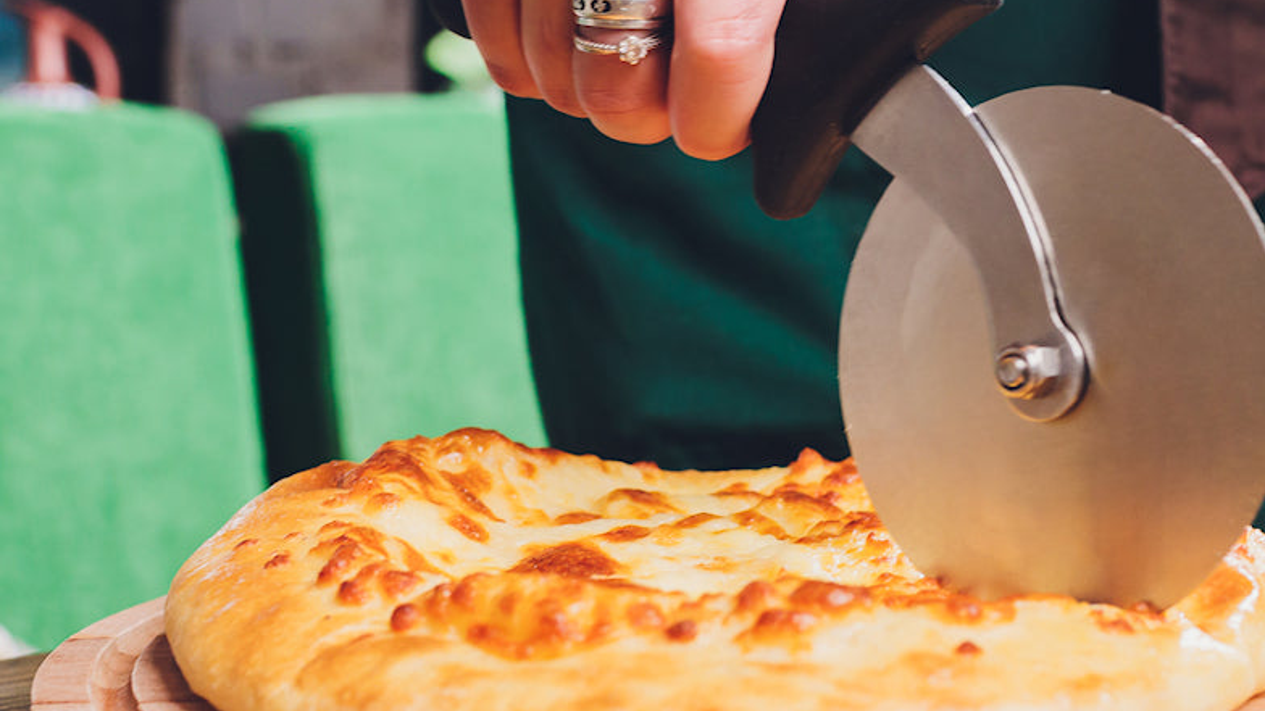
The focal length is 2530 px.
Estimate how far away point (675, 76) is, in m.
0.539
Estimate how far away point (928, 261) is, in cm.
56.0
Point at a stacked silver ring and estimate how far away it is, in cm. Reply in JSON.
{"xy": [622, 16], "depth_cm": 53.3}
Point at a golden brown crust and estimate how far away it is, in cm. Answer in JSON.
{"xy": [676, 632], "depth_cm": 50.2}
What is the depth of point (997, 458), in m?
0.544
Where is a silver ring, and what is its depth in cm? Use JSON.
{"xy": [618, 10], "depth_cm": 53.3}
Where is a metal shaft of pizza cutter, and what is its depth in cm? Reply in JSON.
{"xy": [985, 231], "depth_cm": 53.4}
